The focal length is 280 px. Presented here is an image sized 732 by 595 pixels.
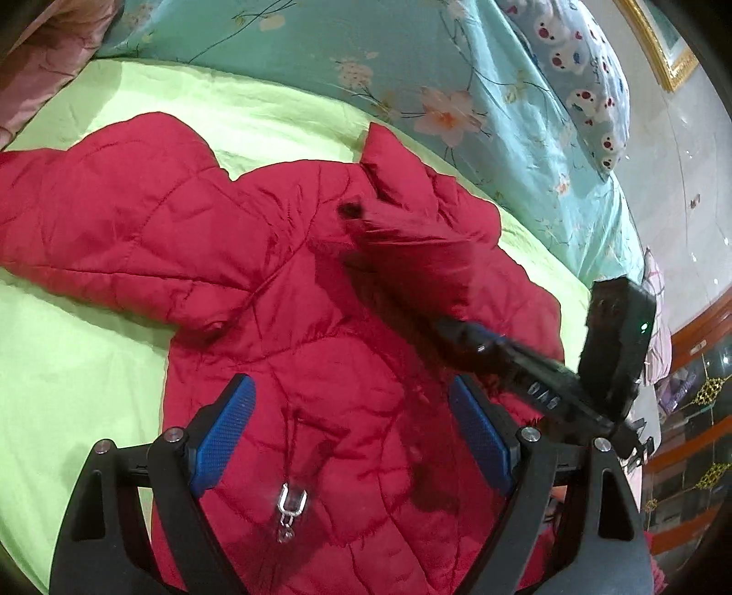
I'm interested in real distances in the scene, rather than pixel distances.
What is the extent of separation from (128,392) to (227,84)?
37.0cm

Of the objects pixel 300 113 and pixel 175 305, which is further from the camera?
pixel 300 113

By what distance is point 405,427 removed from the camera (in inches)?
7.99

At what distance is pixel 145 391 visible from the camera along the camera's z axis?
14.6cm

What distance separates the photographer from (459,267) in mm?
179

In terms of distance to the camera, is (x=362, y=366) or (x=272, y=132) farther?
(x=272, y=132)

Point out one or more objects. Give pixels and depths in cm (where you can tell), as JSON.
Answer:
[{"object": "lime-green bed sheet", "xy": [83, 366]}, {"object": "red quilted jacket", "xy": [220, 238], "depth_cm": 15.4}, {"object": "blurred sleeve", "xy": [412, 256], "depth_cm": 18.5}, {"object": "teal floral duvet", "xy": [366, 69], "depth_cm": 28.5}]

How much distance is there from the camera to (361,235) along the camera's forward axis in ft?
0.627

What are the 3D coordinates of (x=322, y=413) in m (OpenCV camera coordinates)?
(-0.019, 0.073, 0.171)

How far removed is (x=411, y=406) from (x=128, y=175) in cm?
27.2

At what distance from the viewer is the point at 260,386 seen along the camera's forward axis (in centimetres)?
16.2

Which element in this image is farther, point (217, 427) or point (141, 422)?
point (141, 422)

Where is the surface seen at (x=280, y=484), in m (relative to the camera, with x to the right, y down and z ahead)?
(-0.043, 0.111, 0.141)

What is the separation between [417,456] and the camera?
0.643 ft

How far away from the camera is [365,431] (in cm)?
18.3

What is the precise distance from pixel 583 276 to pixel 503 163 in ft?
1.836

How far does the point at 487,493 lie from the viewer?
19.2 cm

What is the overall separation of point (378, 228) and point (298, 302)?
0.074m
